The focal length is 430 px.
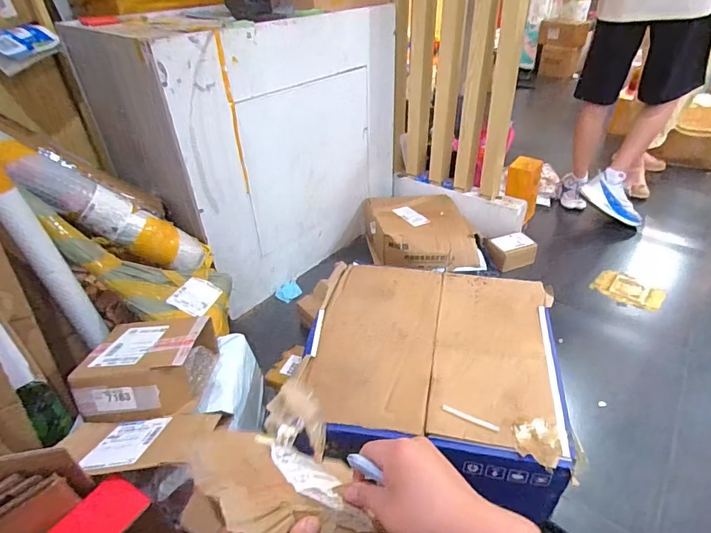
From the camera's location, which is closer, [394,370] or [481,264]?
[394,370]

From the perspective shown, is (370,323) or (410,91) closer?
(370,323)

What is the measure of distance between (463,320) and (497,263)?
0.702 m

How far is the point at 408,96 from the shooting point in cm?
175.5

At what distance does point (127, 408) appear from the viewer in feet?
2.499

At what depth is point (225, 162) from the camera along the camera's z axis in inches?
47.03

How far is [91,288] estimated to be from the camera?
3.713ft

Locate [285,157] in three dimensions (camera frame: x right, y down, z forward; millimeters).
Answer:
(-216, -337, 1367)

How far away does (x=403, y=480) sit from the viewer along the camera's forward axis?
1.115 feet

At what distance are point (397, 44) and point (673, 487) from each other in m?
1.614

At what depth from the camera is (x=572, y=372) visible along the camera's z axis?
119.0cm

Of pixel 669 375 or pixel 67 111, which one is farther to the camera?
pixel 67 111

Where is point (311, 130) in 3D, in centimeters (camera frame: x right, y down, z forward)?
(-13.8, -43.5, 140.8)

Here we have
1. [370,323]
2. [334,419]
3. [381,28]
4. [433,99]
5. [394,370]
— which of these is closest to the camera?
[334,419]

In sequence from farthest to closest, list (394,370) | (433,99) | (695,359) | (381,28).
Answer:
(433,99), (381,28), (695,359), (394,370)

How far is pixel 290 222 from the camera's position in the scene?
154.3cm

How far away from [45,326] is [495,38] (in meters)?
1.522

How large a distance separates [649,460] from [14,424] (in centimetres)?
132.3

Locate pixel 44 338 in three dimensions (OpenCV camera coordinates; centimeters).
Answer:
(-69.3, 16.3, 99.2)

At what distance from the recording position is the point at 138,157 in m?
1.370

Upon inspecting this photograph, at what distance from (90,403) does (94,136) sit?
1251mm

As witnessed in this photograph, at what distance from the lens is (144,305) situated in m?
0.940

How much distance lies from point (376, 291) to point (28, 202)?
71.9 centimetres
